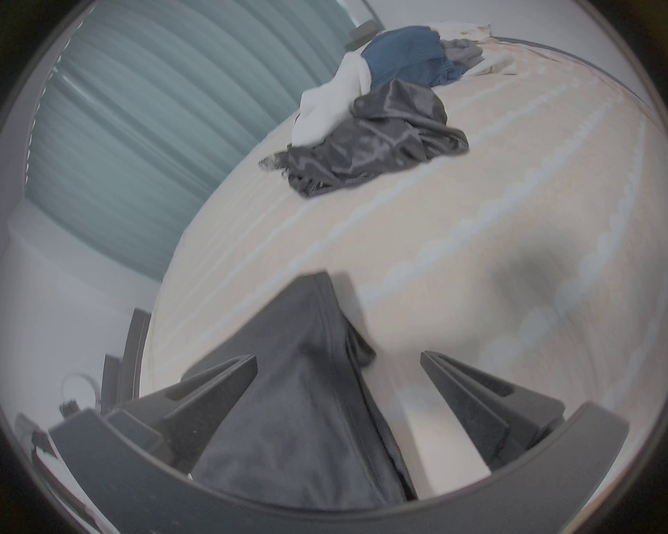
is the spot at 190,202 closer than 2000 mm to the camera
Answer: Yes
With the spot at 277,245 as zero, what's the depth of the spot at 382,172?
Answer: -51 mm
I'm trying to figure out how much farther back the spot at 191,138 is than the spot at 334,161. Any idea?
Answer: 750 mm
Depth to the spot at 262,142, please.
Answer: 831 mm
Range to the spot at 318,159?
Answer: 197 mm
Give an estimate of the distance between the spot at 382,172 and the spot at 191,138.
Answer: 1597 mm
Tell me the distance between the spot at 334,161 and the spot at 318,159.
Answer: 21 mm
